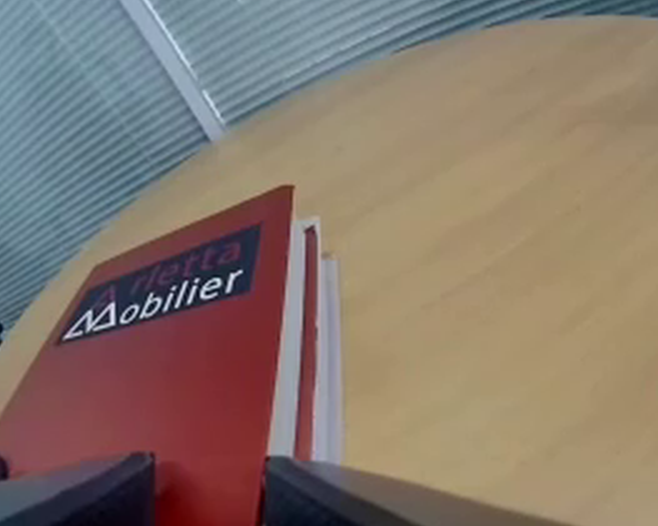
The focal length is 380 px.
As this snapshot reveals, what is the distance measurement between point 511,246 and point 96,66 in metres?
0.777

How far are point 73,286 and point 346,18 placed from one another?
664mm

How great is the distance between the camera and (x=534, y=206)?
0.778ft

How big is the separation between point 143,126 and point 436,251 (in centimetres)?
69.8

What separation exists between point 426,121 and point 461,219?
0.171m

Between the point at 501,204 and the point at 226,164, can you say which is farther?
the point at 226,164

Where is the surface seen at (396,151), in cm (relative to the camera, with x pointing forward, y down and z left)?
(35.8, -10.3, -6.6)

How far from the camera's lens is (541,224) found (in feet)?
0.734

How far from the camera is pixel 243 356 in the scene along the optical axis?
12.4cm

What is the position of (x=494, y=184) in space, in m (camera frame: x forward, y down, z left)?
(0.268, -0.054, -0.117)

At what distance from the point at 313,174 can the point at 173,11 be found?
49.8cm

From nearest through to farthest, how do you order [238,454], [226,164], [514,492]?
[238,454]
[514,492]
[226,164]

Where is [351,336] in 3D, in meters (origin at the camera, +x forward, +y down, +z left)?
(0.213, 0.041, -0.013)

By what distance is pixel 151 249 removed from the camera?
0.189m

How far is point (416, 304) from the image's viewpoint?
0.215 metres

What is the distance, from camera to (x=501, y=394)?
16.0cm

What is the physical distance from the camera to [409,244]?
0.836 feet

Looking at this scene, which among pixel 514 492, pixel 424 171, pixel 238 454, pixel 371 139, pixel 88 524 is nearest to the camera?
pixel 88 524

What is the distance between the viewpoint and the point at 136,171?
0.749 m

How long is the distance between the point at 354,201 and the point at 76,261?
1.529 ft

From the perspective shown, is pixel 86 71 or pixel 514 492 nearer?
pixel 514 492

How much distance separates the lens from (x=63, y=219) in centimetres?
77.5

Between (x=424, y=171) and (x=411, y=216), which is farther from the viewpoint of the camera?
(x=424, y=171)
